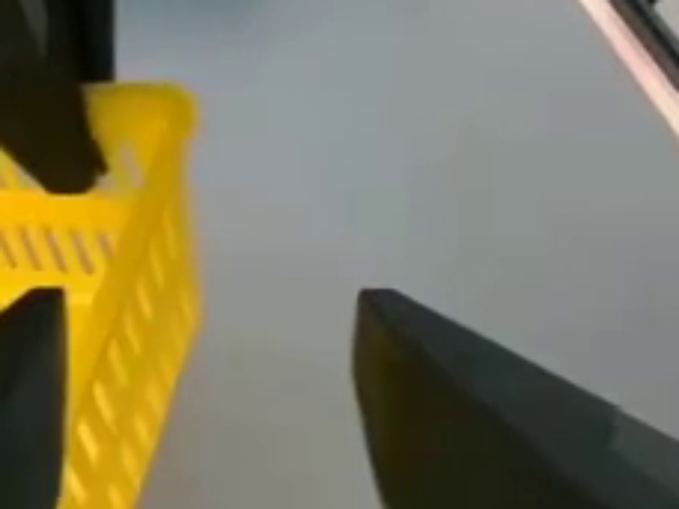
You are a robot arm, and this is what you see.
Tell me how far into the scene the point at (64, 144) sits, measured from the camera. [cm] The camera is separated from the point at (64, 144) by 17.2 centimeters.
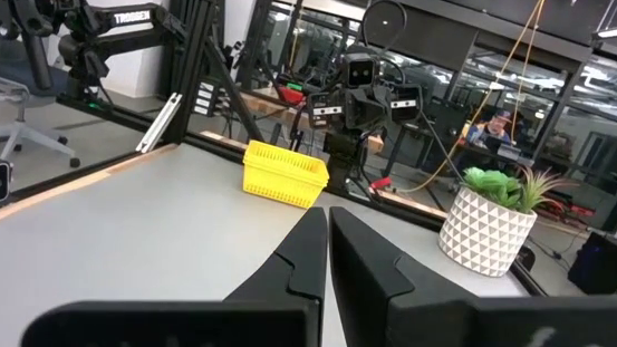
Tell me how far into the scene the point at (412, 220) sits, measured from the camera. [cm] The camera is separated from the point at (412, 220) by 76.5 centimeters.
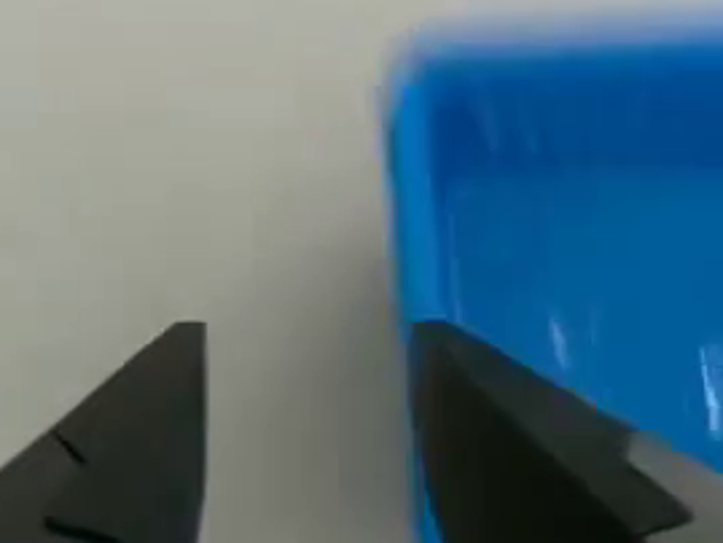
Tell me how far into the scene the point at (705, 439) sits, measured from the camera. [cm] The camera is separated from the point at (705, 439) by 20.9 centimeters.
